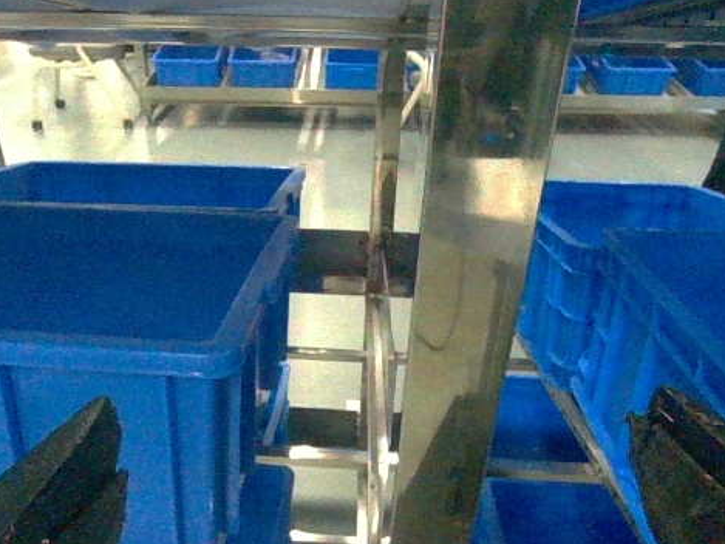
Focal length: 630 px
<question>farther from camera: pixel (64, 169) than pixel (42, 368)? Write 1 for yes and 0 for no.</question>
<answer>1</answer>
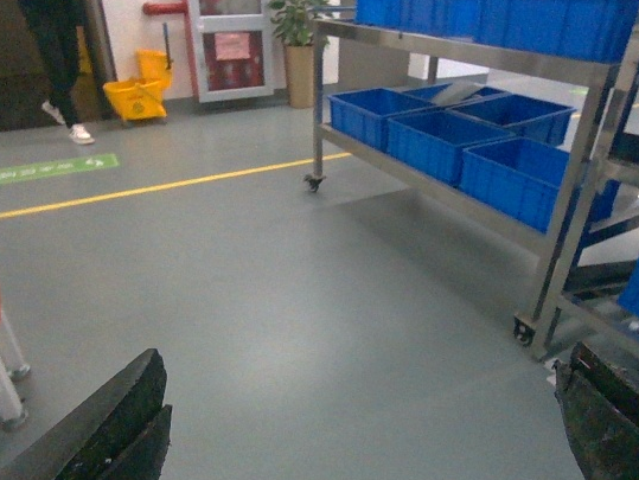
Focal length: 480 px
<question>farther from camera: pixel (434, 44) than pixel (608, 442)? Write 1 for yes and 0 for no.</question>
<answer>1</answer>
